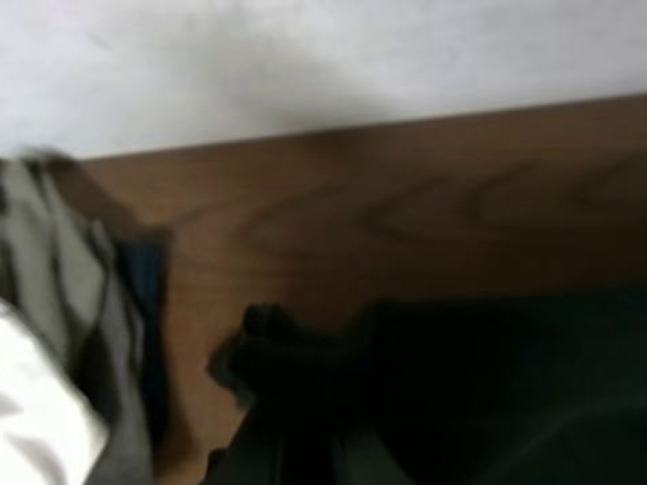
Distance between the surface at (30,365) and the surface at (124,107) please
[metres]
0.225 m
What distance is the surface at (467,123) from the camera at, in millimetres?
447 mm
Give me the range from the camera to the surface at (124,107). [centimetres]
36.7 cm
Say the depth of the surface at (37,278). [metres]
0.278 m
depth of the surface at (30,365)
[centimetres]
24.0 cm
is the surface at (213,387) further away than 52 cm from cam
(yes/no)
no
